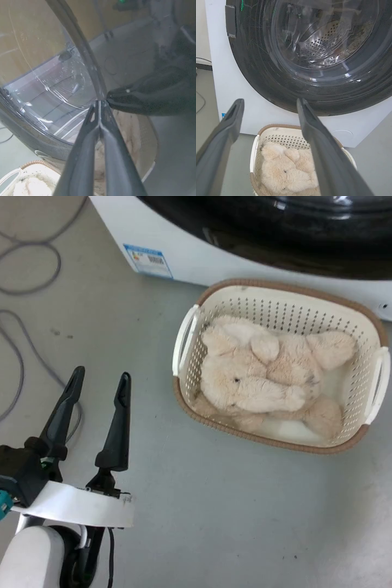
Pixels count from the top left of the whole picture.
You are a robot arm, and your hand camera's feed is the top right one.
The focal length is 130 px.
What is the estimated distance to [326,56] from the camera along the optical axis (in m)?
0.427

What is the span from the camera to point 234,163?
49.9cm

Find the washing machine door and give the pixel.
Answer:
[331,81]

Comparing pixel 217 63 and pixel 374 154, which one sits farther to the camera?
pixel 374 154

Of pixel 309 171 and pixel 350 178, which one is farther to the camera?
pixel 309 171

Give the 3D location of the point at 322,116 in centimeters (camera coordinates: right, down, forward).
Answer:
(10.4, 7.0, 52.0)

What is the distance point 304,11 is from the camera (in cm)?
33.9

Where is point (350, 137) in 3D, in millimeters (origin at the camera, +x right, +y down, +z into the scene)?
(239, 172, 617)

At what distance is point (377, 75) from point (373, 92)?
5.0cm

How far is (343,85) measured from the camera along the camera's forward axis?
42.9 centimetres

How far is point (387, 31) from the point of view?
1.193 ft

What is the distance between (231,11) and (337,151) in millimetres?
310

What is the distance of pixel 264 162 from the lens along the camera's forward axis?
40.9 centimetres

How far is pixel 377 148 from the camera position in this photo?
755 mm

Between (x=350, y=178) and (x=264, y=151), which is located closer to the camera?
(x=350, y=178)

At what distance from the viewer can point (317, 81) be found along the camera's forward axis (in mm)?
440

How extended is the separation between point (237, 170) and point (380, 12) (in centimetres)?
66.8

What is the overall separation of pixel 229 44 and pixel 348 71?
35.8 centimetres

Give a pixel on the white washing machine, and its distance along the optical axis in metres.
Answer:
(230, 89), 0.416 metres
